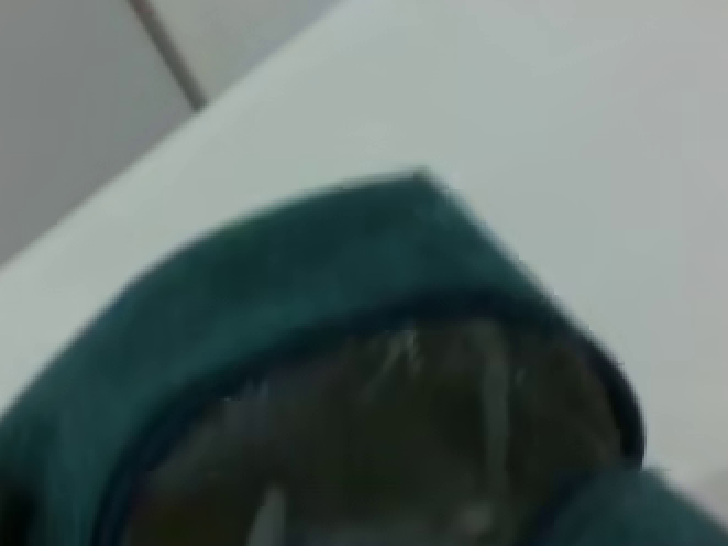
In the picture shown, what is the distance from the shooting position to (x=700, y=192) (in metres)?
0.528

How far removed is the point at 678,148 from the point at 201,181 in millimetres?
260

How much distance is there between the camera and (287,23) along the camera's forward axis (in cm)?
103.8

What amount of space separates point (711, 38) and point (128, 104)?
0.917 metres

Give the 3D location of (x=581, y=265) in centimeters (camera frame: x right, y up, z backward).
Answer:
(8.5, 0.3, -52.6)

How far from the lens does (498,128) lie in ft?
2.025

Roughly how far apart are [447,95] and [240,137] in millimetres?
124

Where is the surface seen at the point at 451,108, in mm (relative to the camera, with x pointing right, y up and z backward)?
(42, 78, -647)

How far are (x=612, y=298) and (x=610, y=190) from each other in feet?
0.210

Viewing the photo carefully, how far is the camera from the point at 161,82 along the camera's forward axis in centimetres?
141.9

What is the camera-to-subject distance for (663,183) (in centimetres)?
54.2

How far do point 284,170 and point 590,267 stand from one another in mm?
205

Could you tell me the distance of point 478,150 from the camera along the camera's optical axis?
61.3cm

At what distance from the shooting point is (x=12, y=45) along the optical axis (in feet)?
4.385

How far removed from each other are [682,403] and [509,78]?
0.780 ft

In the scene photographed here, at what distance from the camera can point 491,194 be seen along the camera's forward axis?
1.917 ft

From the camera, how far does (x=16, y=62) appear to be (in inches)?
53.01

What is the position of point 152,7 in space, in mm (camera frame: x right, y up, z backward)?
(-209, 261, -1332)
